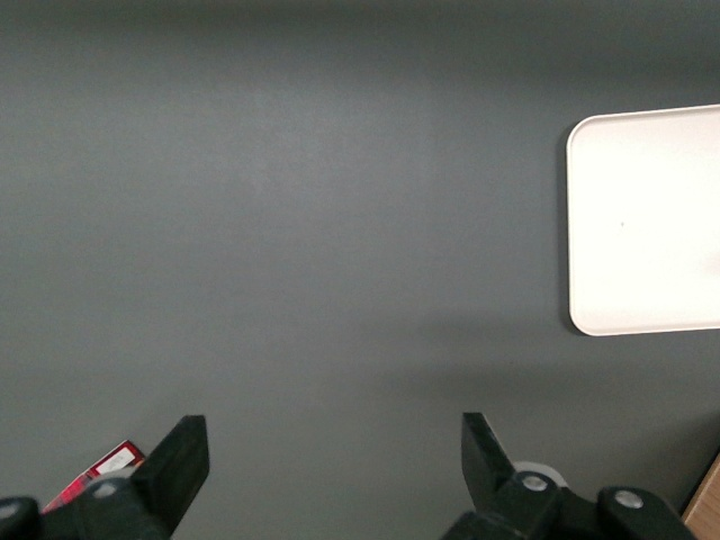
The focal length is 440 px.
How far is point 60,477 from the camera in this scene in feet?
2.037

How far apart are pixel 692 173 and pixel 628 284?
14.7cm

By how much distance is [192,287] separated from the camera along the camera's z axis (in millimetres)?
570

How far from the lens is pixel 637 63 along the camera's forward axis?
1.649ft

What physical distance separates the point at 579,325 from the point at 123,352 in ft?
1.972

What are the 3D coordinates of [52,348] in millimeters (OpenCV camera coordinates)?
(-426, 99, 593)

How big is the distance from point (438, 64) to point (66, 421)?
2.248ft

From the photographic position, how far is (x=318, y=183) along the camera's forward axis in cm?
54.2

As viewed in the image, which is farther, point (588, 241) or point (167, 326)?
point (167, 326)

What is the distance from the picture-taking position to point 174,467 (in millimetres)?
123

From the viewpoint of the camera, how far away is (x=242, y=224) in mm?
554

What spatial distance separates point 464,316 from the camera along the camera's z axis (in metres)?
0.556

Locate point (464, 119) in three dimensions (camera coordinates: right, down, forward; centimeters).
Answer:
(12.1, -18.7, 52.2)

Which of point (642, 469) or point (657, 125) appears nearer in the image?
point (657, 125)

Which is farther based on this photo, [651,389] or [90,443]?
[90,443]

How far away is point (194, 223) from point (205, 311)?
0.115 m

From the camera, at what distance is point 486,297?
0.551 metres
